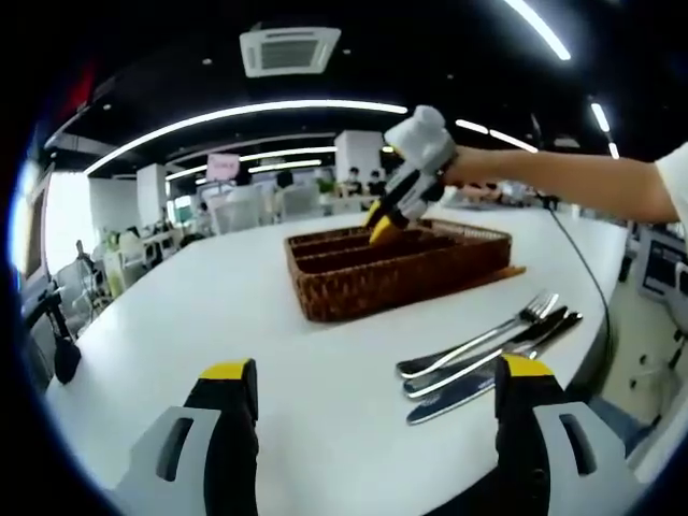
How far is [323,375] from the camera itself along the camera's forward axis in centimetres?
15.6

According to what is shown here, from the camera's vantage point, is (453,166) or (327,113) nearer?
(453,166)

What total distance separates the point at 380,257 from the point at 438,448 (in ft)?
0.91

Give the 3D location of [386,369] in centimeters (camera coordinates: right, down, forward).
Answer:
(1.6, 7.9, 16.0)

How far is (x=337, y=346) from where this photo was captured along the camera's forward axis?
0.19m

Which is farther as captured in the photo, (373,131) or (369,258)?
(373,131)

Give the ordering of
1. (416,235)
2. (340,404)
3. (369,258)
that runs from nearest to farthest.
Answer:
(340,404) → (369,258) → (416,235)

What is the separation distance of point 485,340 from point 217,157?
3.03 meters

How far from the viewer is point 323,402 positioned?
13.1 centimetres

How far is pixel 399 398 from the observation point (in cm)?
13.1

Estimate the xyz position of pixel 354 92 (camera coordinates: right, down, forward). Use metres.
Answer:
(-0.172, -2.561, 2.693)

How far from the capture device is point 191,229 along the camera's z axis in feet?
9.40

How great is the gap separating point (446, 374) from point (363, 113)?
439.4 cm

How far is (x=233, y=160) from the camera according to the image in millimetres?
2367

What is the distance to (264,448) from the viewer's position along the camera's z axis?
0.299 ft

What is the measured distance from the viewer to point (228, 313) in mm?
250

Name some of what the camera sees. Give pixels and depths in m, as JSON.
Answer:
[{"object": "loose cutlery", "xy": [476, 366], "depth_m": 0.147}, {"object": "round white table", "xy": [215, 290], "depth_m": 0.322}, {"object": "tray", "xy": [355, 285], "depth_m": 0.227}]

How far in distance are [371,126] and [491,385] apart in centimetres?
459.7
